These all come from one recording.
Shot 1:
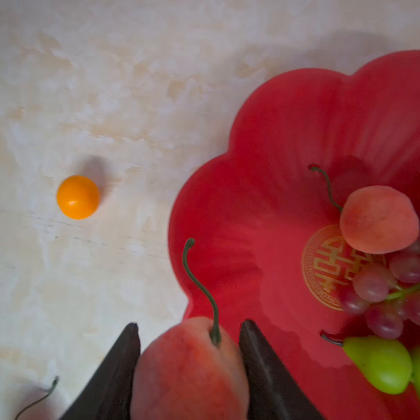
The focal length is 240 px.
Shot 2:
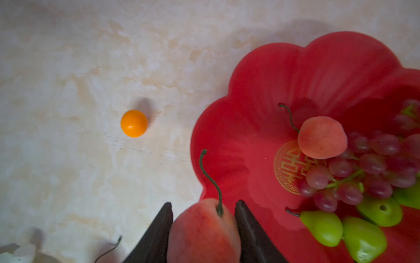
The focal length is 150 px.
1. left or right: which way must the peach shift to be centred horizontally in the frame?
left
